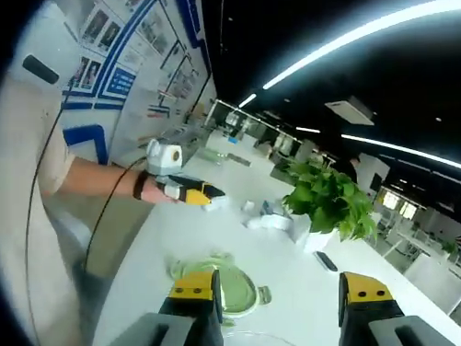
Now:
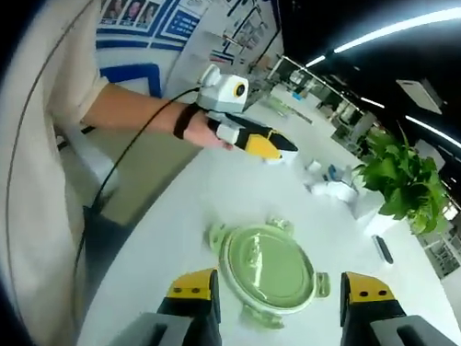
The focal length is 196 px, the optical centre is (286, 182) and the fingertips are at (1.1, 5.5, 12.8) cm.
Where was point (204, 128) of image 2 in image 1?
[155, 189]
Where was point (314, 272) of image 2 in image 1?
[255, 287]
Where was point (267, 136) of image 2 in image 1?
[201, 189]
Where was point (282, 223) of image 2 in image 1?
[223, 254]
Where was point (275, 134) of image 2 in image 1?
[207, 186]
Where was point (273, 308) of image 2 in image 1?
[226, 314]
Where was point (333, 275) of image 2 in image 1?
[274, 287]
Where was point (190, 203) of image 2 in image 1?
[153, 249]
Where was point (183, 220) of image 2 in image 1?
[150, 261]
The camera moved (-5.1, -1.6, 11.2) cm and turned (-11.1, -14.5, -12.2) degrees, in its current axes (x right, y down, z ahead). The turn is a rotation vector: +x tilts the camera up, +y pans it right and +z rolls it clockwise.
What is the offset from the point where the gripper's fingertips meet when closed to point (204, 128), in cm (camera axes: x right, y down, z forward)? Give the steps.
Same point in image 1: (155, 189)
Lens distortion: too large to triangulate
Estimated depth ≈ 29.7 cm
Right of the camera ≈ -13.7 cm
Down from the camera ≈ -9.0 cm
From the fingertips = (right, down, depth) − fingertips = (-13.7, -9.0, 29.7) − (1.1, 5.5, 12.8) = (-14.8, -14.5, 16.9) cm
Would the fingertips close on that exact spot? no
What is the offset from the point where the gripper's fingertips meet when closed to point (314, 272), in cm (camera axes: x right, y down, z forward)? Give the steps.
Same point in image 1: (255, 287)
Lens distortion: too large to triangulate
Estimated depth ≈ 30.5 cm
Right of the camera ≈ 4.7 cm
Down from the camera ≈ 15.4 cm
From the fingertips = (right, down, depth) − fingertips = (4.7, 15.4, 30.5) − (1.1, 5.5, 12.8) = (3.6, 9.9, 17.7) cm
Would the fingertips close on that exact spot? no
